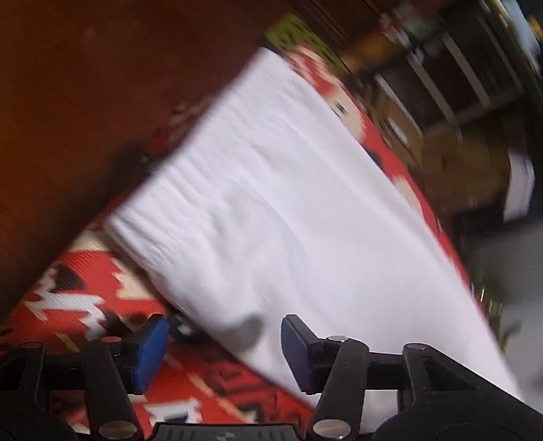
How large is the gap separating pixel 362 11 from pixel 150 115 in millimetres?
1084

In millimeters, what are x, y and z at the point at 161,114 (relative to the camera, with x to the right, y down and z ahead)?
(-263, -262, 827)

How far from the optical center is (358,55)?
144.7cm

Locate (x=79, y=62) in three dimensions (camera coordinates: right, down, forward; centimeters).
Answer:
(-44.3, -38.5, 71.9)

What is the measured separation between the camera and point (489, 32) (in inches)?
50.62

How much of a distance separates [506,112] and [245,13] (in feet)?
4.296

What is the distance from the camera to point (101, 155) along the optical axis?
0.699 meters

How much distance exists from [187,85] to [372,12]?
0.941 meters

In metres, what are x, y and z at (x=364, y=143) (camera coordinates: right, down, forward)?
(0.097, -0.079, 0.360)

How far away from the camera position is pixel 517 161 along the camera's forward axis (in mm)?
1383

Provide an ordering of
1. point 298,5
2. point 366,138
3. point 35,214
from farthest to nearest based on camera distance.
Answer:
point 298,5 → point 35,214 → point 366,138

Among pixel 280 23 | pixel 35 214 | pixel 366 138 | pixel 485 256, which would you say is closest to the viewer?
pixel 366 138

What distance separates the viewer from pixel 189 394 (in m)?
0.170

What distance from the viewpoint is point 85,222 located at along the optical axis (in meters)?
0.639

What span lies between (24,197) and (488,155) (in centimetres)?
179.4

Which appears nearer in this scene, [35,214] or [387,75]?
[35,214]

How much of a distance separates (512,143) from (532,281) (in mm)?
743

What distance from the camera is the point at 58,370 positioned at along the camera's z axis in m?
0.076

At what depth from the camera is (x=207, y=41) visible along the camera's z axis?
3.333ft

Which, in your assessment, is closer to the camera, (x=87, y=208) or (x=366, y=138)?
(x=366, y=138)

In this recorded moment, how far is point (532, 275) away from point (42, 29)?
228.6cm

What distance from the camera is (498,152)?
1462 mm

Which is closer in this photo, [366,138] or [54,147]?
[366,138]
